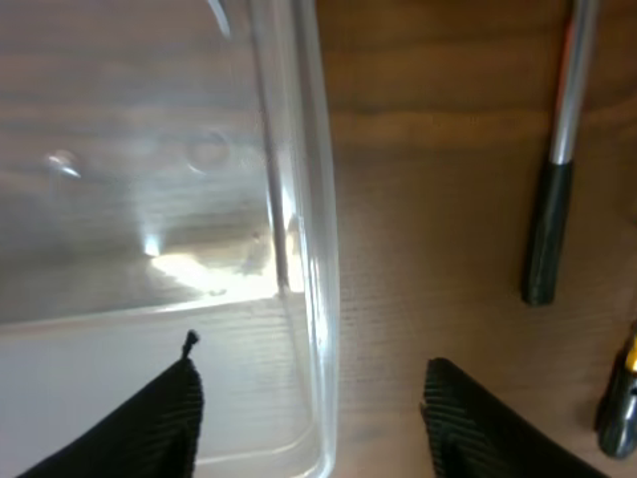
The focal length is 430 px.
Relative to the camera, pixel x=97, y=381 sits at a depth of 9 inches.
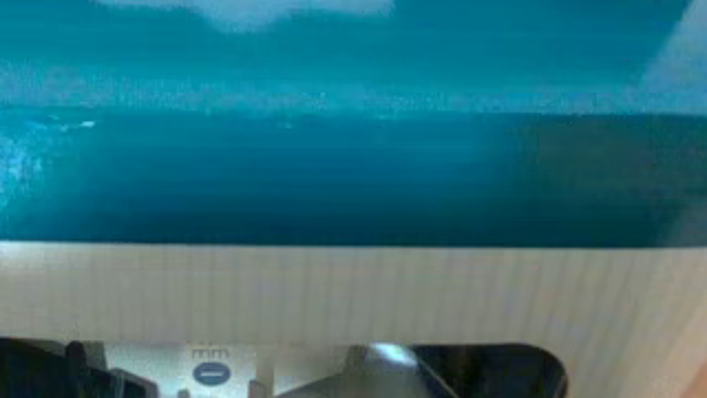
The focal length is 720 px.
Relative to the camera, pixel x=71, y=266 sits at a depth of 2 inches.
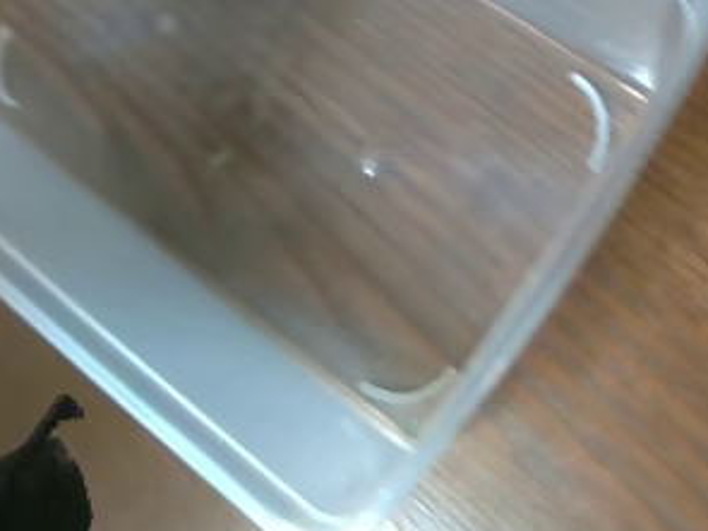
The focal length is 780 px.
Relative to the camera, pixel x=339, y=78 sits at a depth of 13 inches.
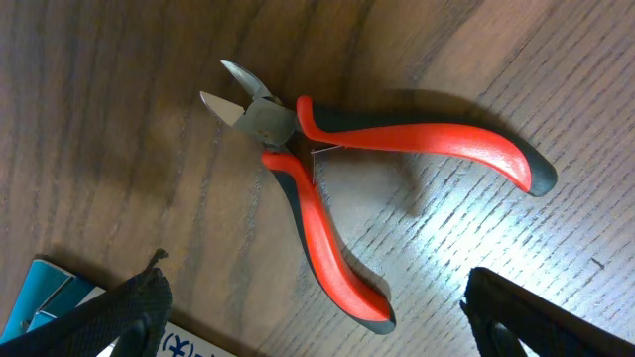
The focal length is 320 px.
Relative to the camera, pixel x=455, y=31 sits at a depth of 4 inches.
